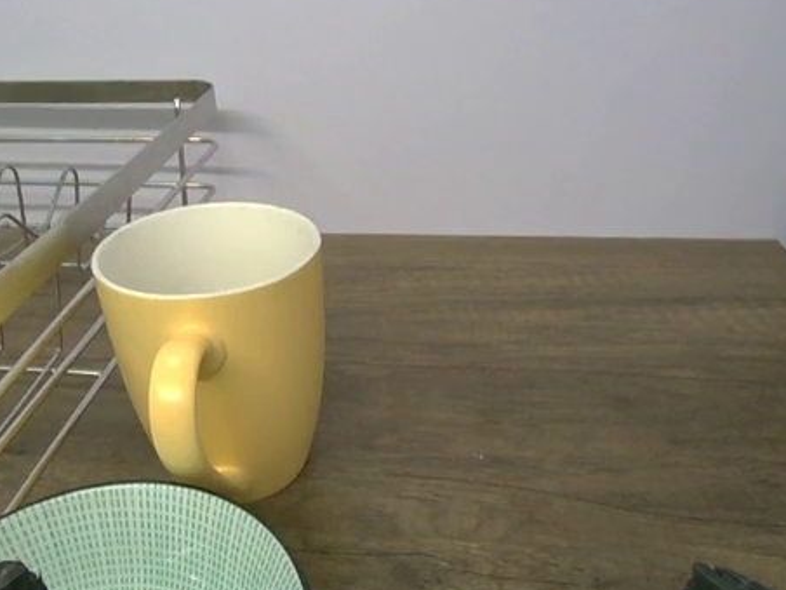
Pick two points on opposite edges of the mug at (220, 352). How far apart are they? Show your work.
Physical size: about 7.4 cm
Edge pixels: (117, 357), (324, 348)
Size in pixels = sqrt((324 - 117)^2 + (357 - 348)^2) = 207 px
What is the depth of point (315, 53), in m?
0.426
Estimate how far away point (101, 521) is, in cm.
20.2
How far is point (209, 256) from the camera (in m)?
0.279
